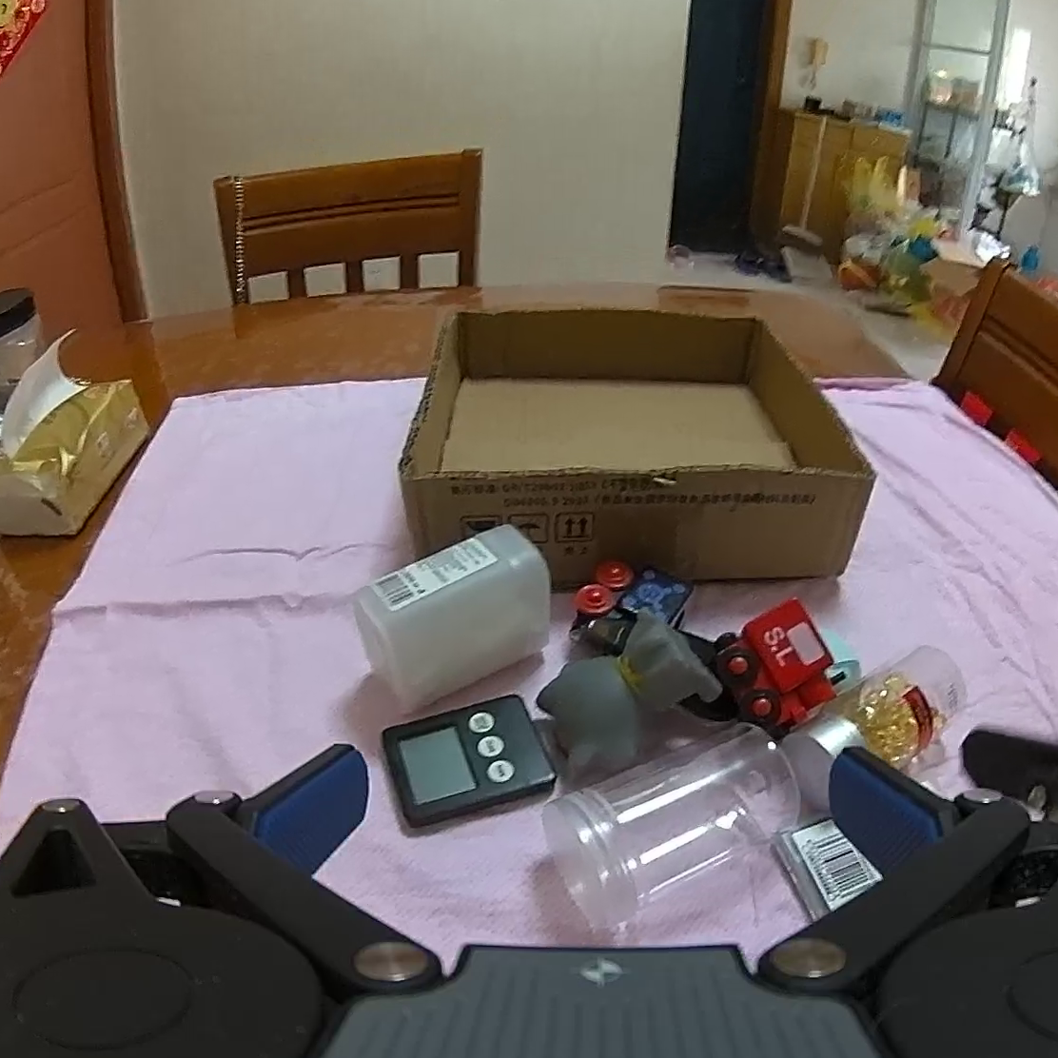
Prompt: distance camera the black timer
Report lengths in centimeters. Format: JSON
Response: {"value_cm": 30.0}

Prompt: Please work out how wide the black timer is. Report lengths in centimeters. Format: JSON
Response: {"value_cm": 6.8}

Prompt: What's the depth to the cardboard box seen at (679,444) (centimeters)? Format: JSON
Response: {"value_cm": 49.4}

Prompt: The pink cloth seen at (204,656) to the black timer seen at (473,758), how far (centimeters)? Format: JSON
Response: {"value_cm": 16.5}

